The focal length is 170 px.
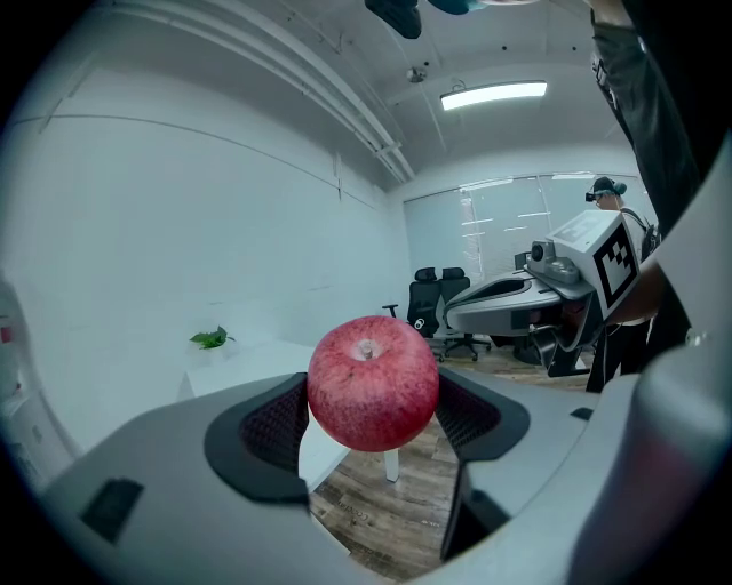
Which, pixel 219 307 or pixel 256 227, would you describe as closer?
pixel 219 307

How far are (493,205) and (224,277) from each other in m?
3.185

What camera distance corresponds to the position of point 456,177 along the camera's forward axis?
2269 millimetres

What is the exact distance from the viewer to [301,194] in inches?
51.60

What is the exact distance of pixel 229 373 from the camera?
1.970 feet

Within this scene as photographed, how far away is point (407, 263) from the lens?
111.57 inches

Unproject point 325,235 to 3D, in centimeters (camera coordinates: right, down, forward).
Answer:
(-39.2, -49.5, 154.9)

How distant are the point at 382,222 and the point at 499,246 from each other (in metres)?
1.816

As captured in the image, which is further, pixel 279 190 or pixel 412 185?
pixel 412 185

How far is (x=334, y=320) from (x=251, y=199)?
1194 mm

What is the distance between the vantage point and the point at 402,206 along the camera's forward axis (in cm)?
277.6

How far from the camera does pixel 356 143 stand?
7.039ft

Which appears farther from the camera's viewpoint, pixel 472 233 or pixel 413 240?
pixel 413 240

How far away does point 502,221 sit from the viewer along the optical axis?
6.722 ft

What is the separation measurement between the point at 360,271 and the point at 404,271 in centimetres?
108.6

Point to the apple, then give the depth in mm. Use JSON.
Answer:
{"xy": [373, 383], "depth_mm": 57}

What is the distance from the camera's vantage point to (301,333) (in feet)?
4.129

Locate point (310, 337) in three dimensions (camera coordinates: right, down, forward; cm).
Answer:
(-45.9, 39.5, 132.7)
